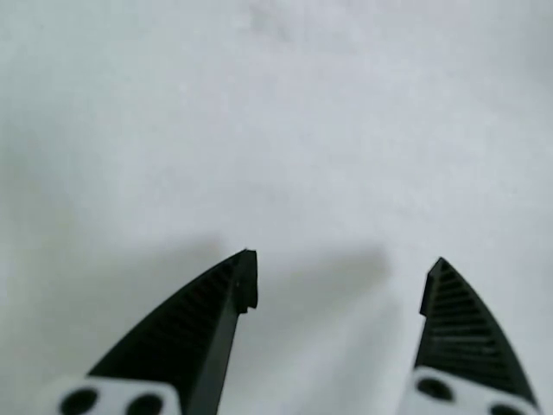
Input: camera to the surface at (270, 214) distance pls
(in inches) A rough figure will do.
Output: 6 in.
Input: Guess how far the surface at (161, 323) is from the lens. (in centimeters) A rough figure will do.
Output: The surface at (161, 323) sits about 10 cm away.
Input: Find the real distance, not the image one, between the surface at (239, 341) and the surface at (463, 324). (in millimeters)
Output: About 86 mm, straight-line.
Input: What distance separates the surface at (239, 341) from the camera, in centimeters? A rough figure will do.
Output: It's roughly 15 cm from the lens.
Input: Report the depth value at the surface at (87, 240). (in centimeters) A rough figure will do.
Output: Its depth is about 16 cm.
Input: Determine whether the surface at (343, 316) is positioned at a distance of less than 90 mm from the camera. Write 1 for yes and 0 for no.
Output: 0
